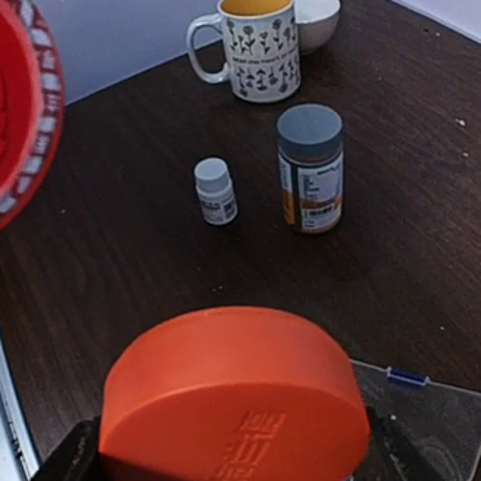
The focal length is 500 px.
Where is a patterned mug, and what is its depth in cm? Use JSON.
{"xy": [253, 19], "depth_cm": 51.1}
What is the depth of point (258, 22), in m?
0.514
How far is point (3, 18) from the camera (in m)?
0.064
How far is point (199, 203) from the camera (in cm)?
49.1
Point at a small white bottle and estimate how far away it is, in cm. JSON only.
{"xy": [214, 183], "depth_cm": 43.3}
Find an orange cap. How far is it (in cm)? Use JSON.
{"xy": [234, 418], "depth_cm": 7.3}
